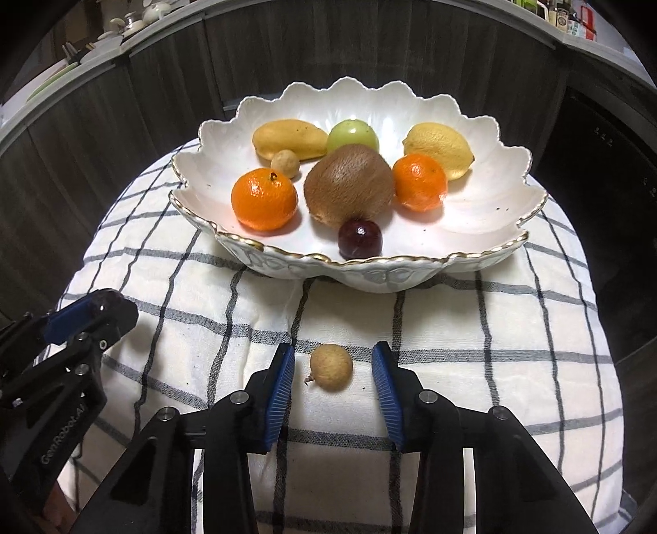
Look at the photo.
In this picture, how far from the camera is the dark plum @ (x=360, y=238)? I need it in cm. I'd say 14.8 cm.
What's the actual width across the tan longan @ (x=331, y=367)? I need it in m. Something like 0.022 m.
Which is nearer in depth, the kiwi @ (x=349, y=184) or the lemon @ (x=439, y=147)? The kiwi sits closer.
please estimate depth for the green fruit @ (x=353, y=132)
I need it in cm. Roughly 19.1 cm.
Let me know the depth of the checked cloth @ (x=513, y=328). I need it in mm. About 140 mm.
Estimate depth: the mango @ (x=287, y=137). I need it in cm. Somewhere near 20.7 cm.
